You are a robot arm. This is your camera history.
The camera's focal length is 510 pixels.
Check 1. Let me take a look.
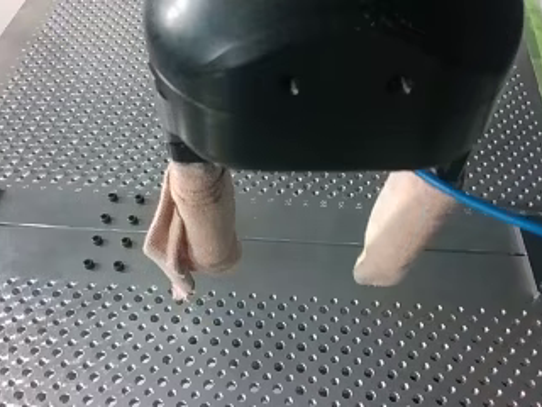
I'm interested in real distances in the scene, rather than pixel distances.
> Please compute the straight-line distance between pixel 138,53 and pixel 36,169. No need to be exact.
25 centimetres
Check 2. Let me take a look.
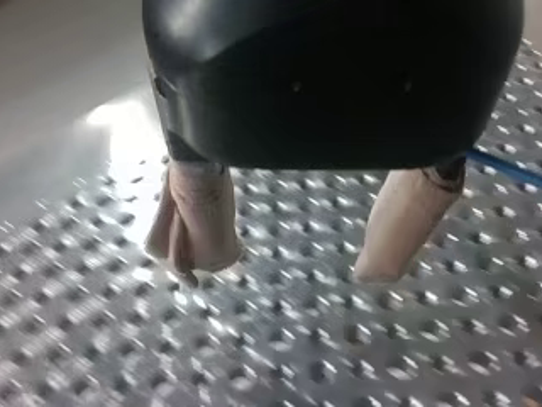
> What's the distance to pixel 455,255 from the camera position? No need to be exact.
21 centimetres
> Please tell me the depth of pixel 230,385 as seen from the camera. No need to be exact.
18 centimetres
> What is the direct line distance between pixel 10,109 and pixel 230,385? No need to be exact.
24 centimetres
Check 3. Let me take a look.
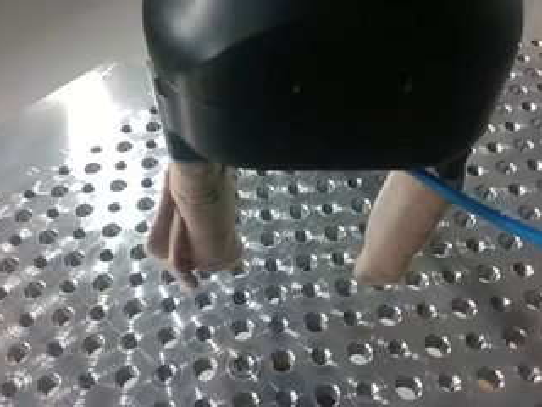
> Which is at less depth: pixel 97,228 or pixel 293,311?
Pixel 293,311
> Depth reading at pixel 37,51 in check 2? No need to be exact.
38 centimetres
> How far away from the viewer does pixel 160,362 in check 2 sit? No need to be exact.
19 centimetres
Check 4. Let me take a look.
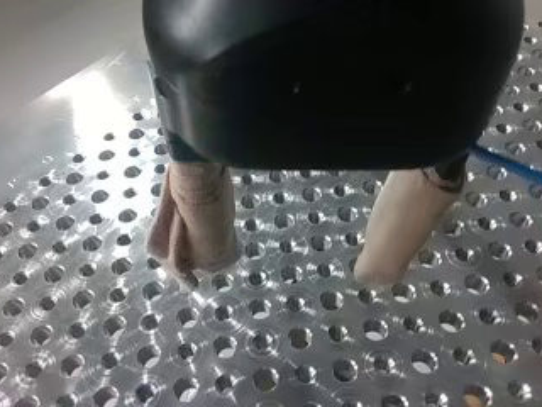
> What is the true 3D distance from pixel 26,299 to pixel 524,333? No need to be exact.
19 centimetres
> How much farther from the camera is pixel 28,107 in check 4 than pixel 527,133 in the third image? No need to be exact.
4 centimetres
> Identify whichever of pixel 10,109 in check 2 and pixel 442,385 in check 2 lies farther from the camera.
Pixel 10,109 in check 2
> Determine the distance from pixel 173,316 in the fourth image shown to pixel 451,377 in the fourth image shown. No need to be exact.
11 centimetres
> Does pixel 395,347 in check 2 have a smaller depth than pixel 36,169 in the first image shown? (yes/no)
Yes
